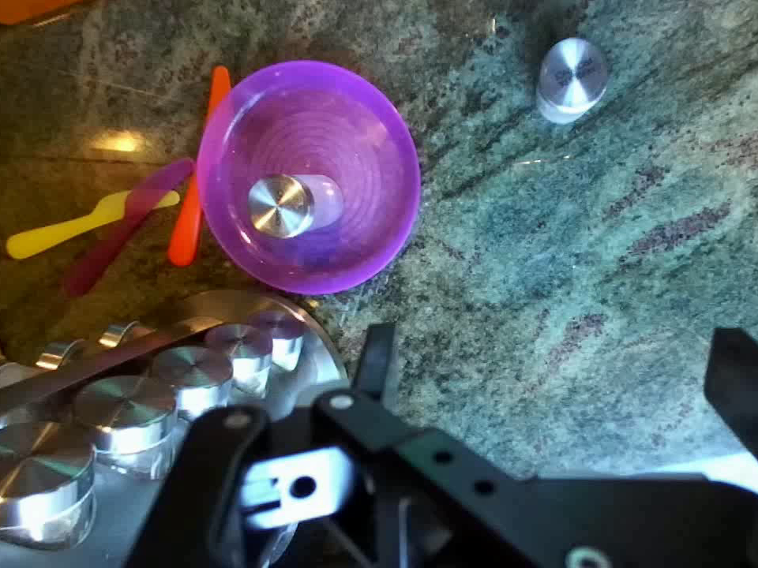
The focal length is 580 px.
Judging by the image, how wide do you think the violet plate near (x=373, y=237) is? Answer: 185mm, roughly.
Can you tell how far the jar near (x=283, y=206) is from the camera? Answer: 401mm or so.
Checking: how far is the jar near (x=283, y=206) from the violet plate near (x=373, y=237)? Answer: About 101mm.
